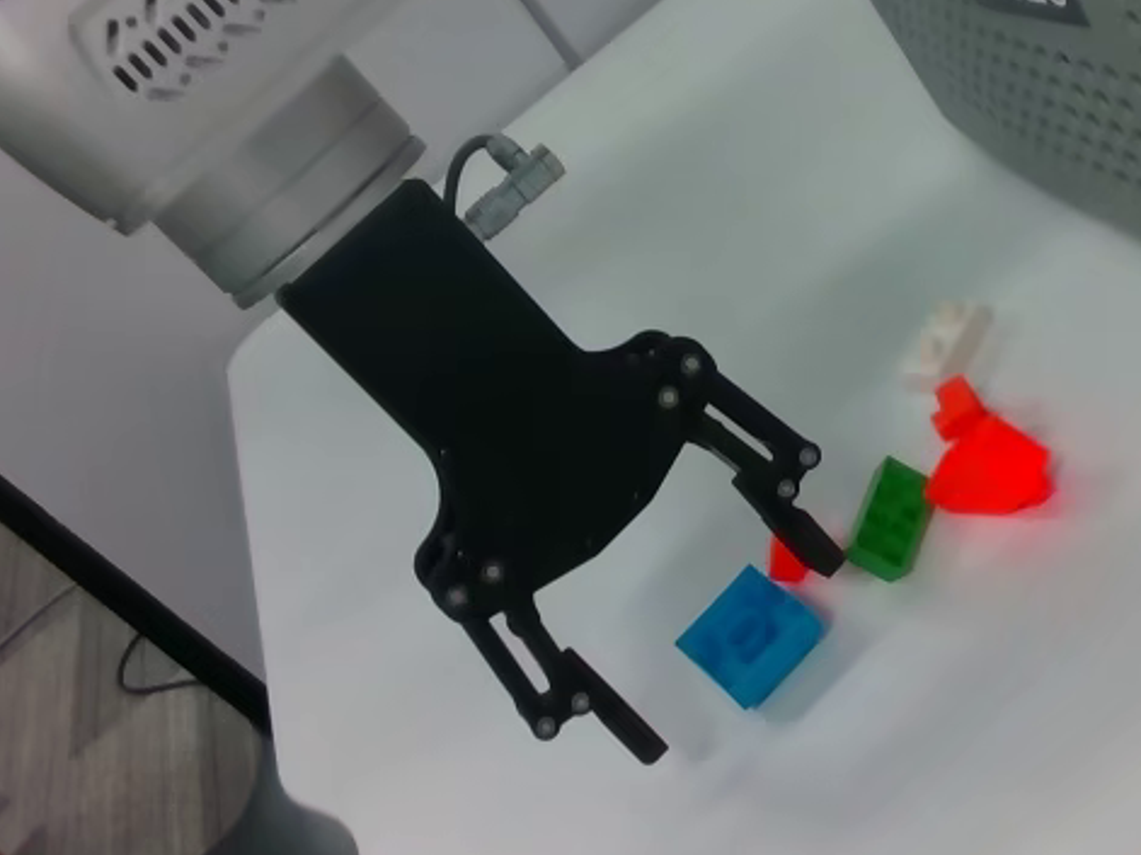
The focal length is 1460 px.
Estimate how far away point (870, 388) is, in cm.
46.6
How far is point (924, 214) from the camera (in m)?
0.519
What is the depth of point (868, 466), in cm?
44.1
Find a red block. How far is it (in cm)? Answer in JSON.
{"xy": [992, 466], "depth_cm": 39.0}
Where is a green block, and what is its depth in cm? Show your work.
Position in the image: (890, 517)
Endpoints: (860, 508), (924, 531)
Size in pixels = sqrt((924 - 860)^2 + (531 - 508)^2) = 68 px
Physical size: about 1.8 cm
Depth = focal length * physical size / size in pixels = 1460 * 1.8 / 68 = 38.6 cm
